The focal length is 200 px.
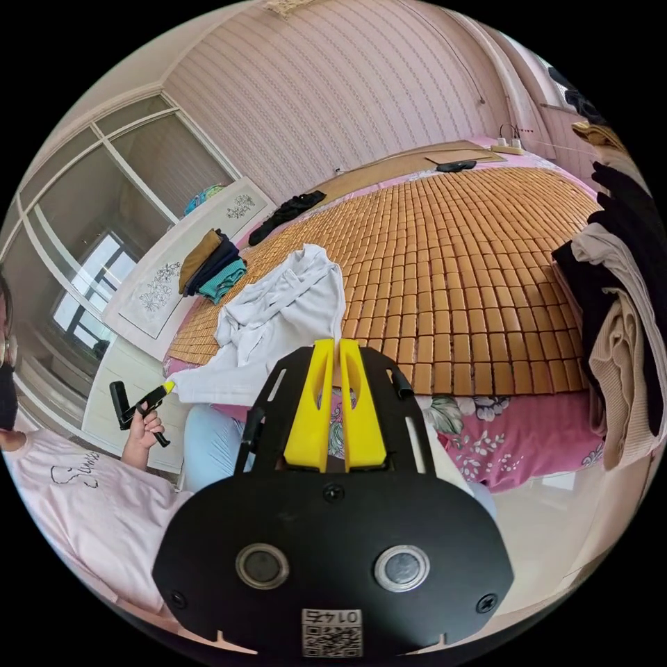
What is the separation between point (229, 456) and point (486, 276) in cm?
78.7

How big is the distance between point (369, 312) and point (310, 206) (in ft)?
3.769

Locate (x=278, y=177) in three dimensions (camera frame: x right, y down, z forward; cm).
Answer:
(-62.9, -181.6, 167.8)

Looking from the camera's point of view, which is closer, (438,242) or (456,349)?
(456,349)

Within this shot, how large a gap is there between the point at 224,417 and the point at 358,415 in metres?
0.669

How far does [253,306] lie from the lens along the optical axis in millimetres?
621

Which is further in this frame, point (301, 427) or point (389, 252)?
point (389, 252)

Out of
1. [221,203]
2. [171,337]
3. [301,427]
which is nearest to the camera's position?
[301,427]

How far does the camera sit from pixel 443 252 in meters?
0.350

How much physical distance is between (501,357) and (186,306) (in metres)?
1.796

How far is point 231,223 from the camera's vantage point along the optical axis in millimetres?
1560

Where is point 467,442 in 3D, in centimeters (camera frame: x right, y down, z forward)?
(15.9, 12.3, 18.5)

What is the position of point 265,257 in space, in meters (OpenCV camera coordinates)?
(-0.345, -0.411, 0.881)

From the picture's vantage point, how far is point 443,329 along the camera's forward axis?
0.270 metres

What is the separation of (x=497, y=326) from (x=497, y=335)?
1.6 cm

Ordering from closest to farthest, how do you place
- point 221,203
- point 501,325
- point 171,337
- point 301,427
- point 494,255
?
point 301,427
point 501,325
point 494,255
point 171,337
point 221,203

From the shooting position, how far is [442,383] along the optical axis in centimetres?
23.3

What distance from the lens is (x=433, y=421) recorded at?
21.6 centimetres

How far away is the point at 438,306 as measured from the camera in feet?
0.963

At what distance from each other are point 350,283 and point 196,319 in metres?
1.065

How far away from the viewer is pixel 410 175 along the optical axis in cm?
73.4

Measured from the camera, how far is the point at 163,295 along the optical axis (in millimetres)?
1128

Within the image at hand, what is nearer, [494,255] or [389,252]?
[494,255]
